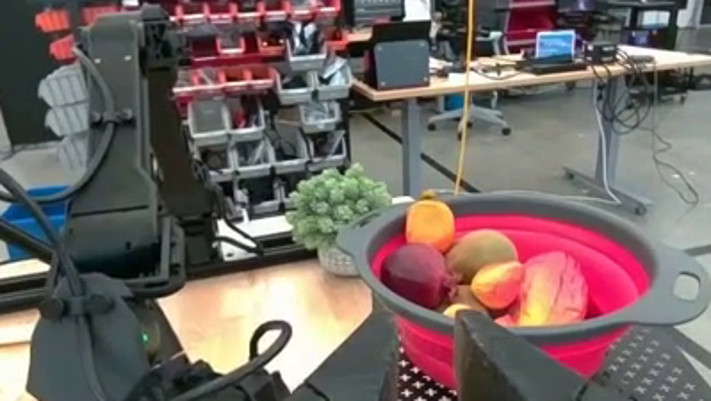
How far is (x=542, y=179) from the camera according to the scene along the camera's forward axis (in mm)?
3522

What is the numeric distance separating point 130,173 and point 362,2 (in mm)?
4625

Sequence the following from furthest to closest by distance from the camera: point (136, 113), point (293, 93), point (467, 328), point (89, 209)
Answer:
point (293, 93) → point (136, 113) → point (89, 209) → point (467, 328)

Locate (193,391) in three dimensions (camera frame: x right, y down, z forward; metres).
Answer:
(-0.105, 0.123, 0.366)

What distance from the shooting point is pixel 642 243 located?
383mm

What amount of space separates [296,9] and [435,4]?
10.065 feet

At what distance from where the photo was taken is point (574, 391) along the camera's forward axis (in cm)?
7.0

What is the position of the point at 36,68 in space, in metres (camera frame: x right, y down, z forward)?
(-2.359, -0.970, 4.336)

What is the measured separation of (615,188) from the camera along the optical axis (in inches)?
126.86

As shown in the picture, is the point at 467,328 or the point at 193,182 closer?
the point at 467,328

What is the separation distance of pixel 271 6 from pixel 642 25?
3896 millimetres

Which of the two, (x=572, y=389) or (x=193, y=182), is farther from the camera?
(x=193, y=182)

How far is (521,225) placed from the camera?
0.47 metres

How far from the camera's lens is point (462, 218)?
471mm

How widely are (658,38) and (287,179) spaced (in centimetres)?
399.1

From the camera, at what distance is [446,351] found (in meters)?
0.33

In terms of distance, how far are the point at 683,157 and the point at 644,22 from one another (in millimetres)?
1759

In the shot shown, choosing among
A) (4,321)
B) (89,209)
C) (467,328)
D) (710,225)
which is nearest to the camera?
(467,328)

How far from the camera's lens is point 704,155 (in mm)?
3789

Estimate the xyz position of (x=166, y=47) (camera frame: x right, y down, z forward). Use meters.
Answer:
(-0.177, -0.143, 0.552)

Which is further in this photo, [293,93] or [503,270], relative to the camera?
[293,93]

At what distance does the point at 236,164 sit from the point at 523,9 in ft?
11.80

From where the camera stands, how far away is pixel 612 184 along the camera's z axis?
321.9cm
